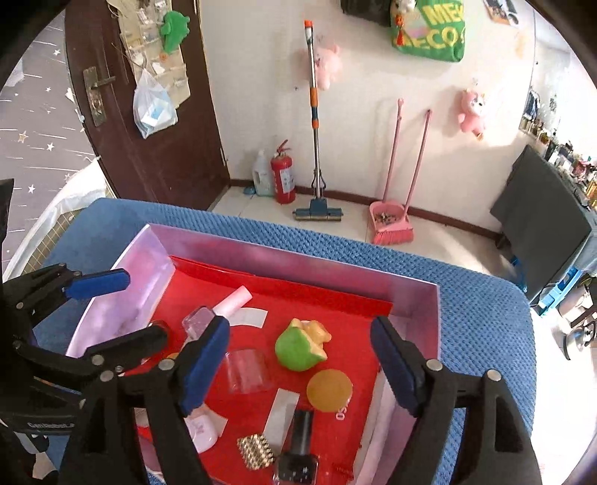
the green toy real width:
4.2 centimeters
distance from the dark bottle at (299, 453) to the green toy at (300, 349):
9.2 centimeters
